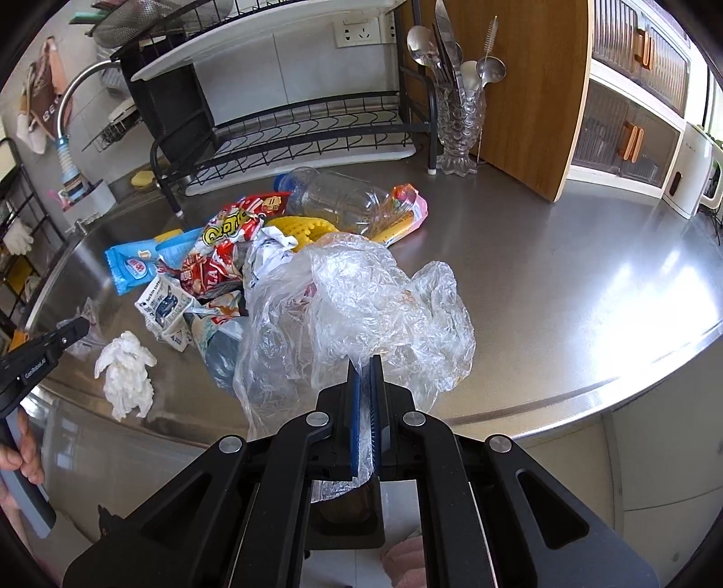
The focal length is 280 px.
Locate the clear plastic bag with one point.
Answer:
[362, 294]

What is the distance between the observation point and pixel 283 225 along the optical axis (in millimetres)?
225

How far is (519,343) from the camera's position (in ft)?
0.625

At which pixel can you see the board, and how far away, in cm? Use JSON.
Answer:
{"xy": [533, 91], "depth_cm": 21.9}

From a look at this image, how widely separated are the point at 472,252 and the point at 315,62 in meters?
0.475

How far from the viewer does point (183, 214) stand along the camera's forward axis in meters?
0.372

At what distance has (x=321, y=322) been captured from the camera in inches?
4.84

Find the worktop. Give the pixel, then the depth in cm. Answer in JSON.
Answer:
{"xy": [565, 290], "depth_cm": 21.5}

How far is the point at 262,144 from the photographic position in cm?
29.7

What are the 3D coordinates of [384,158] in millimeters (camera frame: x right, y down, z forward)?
(32, -189, 344)

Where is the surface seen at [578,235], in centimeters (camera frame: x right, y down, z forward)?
(26.7, -7.6, 25.9)

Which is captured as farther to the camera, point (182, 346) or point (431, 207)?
point (431, 207)

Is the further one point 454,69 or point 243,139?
point 243,139

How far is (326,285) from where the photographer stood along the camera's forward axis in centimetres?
13.2

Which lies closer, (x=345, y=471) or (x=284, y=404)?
(x=345, y=471)

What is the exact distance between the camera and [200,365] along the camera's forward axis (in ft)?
0.678

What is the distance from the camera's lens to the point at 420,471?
6.1 centimetres

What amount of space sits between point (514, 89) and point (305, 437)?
0.411m

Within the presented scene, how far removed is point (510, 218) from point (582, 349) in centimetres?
17.3

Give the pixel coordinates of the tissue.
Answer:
(124, 373)

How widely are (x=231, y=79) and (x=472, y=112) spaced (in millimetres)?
471
